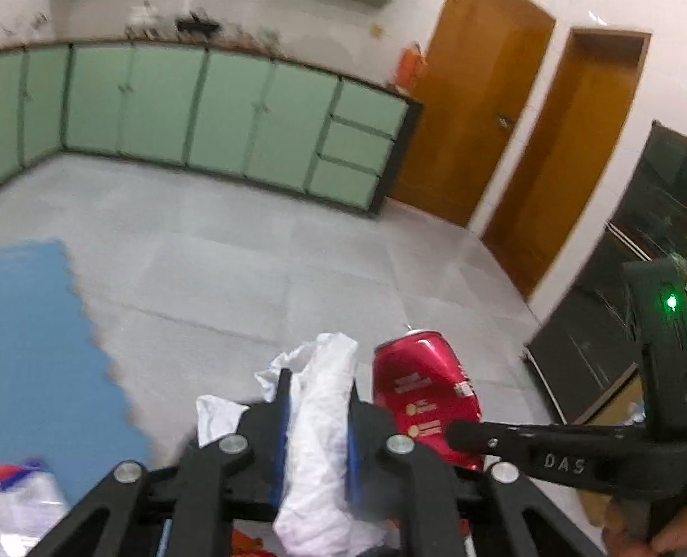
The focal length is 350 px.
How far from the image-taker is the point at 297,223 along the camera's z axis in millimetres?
1671

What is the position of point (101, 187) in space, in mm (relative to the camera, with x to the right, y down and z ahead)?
(-1205, -484, 1377)

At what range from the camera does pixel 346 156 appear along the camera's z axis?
1.81 meters

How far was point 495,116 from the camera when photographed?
222.8 cm

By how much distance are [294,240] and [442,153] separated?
1503 mm

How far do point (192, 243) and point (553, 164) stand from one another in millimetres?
2344

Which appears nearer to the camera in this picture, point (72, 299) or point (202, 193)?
point (72, 299)

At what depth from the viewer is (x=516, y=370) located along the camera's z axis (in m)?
1.29

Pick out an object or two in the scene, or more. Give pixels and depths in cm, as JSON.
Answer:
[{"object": "black cabinet", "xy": [589, 326], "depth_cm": 108.5}, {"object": "crumpled white tissue", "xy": [323, 467], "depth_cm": 7.8}, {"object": "can", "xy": [418, 377], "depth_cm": 14.6}]

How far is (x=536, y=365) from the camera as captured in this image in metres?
1.28

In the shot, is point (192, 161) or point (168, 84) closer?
point (168, 84)

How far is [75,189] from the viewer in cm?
128.6

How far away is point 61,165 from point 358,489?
89.68 inches

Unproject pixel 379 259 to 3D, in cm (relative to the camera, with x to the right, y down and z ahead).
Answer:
(17.4, -9.2, 165.1)

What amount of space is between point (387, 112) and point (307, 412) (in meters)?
1.86

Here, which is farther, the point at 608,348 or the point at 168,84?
the point at 168,84

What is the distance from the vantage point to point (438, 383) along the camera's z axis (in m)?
0.14

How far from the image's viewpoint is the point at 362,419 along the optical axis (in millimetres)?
90
